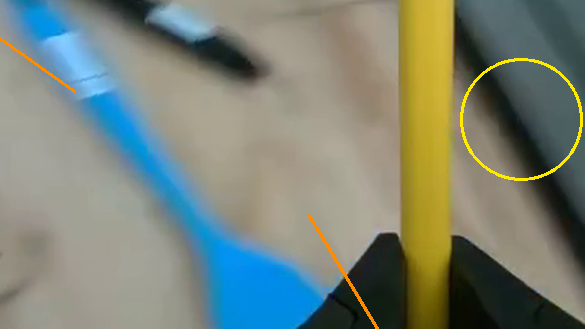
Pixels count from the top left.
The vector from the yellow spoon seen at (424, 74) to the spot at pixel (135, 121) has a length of 22.1 cm.
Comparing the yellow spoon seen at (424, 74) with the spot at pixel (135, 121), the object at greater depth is the spot at pixel (135, 121).
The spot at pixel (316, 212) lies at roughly 30.8 cm from the camera.
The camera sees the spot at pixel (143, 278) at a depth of 26.8 cm.
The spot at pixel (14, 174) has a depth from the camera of 27.2 cm.
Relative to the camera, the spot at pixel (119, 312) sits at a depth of 25.9 cm.
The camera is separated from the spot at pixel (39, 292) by 25.5 cm.
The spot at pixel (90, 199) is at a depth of 27.7 cm.
